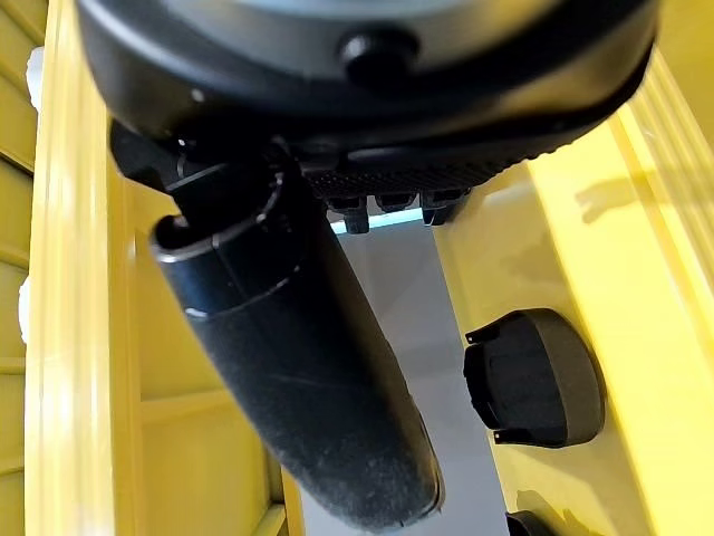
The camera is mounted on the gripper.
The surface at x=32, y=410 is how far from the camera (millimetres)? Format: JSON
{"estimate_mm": 196}
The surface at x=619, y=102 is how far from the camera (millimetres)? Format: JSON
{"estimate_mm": 57}
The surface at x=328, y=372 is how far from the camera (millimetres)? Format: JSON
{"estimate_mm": 66}
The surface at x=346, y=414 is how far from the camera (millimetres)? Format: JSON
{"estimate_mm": 71}
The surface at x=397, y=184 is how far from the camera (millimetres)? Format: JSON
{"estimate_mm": 76}
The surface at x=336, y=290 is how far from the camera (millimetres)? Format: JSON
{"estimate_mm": 65}
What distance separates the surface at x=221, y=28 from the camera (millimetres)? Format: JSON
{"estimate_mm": 42}
